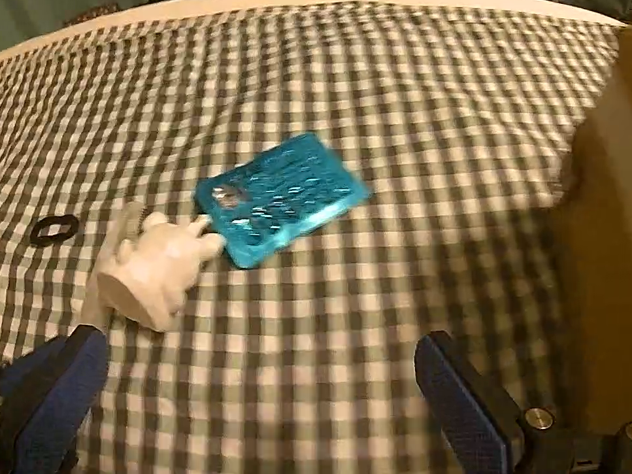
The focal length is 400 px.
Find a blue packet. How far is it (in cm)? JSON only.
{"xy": [297, 185], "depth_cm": 26.1}
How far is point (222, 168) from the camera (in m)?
0.281
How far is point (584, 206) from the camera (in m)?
0.152
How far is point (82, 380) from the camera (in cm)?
9.0
